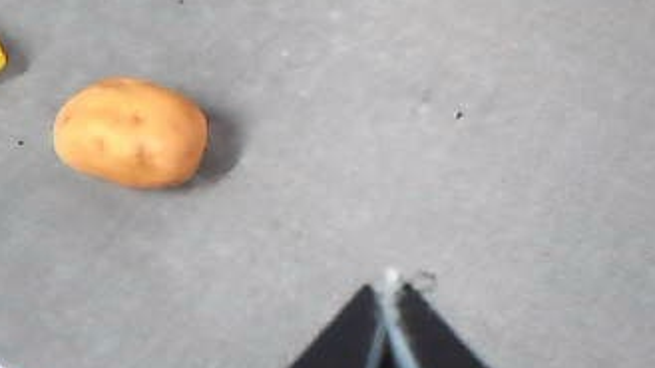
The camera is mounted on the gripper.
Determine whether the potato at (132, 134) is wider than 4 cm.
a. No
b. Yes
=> b
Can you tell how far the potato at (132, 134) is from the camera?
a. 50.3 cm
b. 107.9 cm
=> a
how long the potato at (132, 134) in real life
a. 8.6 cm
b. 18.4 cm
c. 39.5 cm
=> a
